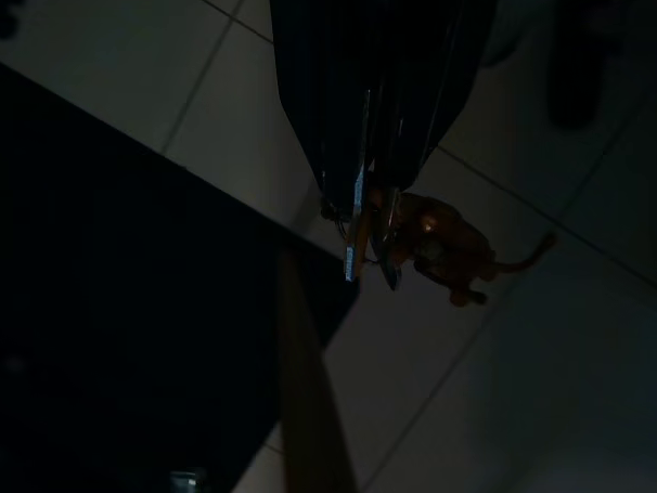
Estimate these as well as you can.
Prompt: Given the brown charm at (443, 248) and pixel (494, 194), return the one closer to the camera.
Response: brown charm at (443, 248)

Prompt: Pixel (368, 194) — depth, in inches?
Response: 4

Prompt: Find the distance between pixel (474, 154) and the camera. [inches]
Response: 26

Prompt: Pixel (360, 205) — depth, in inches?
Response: 4

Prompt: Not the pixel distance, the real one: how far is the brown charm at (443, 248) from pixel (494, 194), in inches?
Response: 24

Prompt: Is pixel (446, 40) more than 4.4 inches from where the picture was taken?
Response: no

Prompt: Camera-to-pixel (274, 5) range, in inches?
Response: 3

